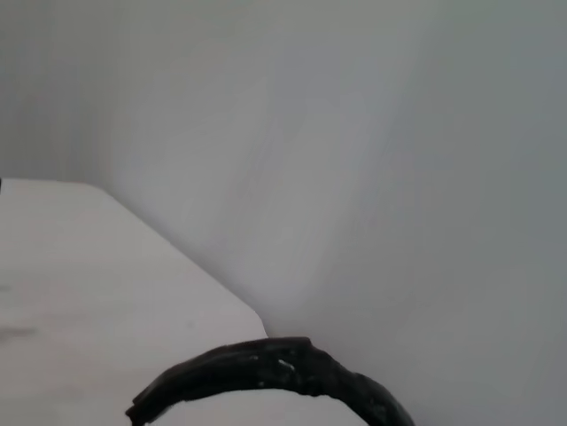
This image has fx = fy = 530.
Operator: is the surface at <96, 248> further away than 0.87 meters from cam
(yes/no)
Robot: No
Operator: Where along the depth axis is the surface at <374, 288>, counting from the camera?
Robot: About 49.6 centimeters from the camera.
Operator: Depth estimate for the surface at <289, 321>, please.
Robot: Depth: 56.3 centimeters.
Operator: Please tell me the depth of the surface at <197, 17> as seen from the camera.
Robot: That's 64.2 centimeters.
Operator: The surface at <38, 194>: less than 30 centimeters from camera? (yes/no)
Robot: No
